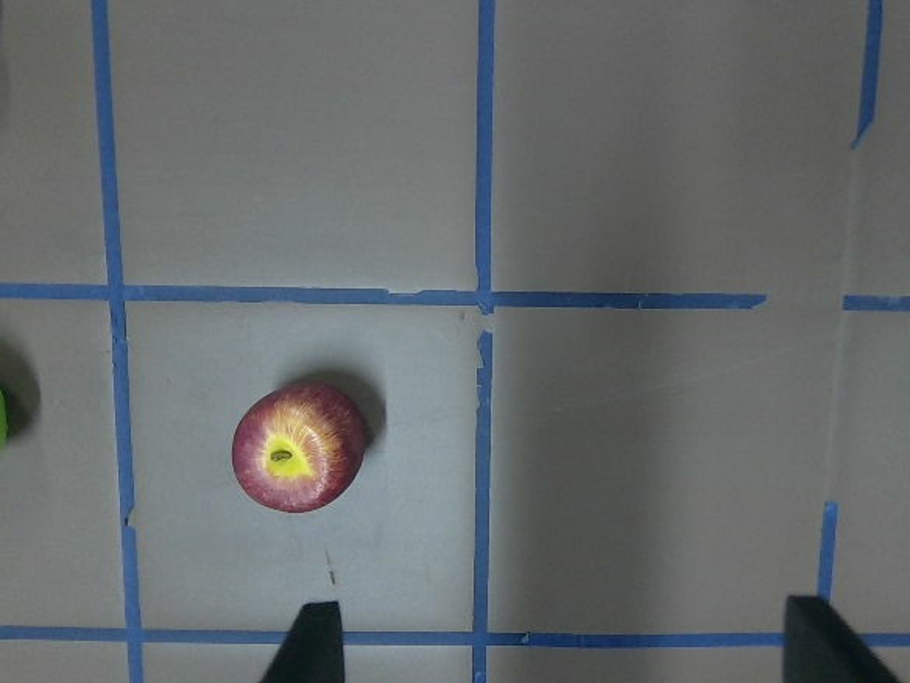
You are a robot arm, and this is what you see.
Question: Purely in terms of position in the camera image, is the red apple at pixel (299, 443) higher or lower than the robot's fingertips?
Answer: higher

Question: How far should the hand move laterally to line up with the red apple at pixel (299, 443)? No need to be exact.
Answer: 13 cm to the left

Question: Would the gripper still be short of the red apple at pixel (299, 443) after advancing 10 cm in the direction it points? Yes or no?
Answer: yes

